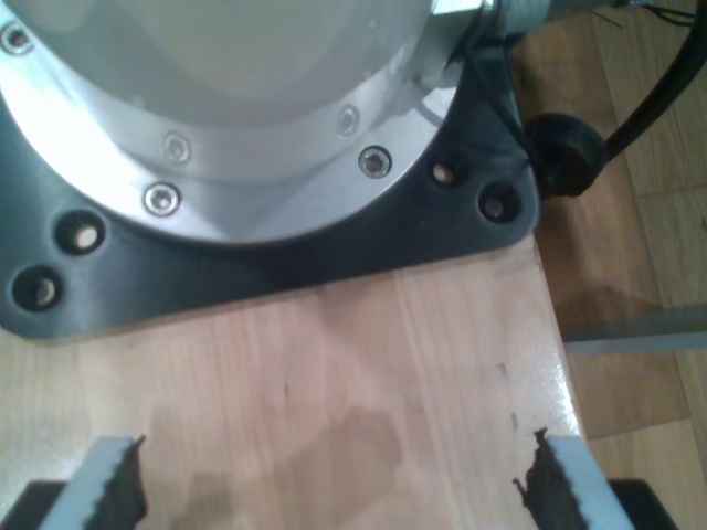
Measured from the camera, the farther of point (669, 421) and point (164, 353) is point (669, 421).
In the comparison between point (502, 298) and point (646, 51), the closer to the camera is point (502, 298).
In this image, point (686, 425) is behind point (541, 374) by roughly 826 millimeters.
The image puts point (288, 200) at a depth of 152 millimeters.
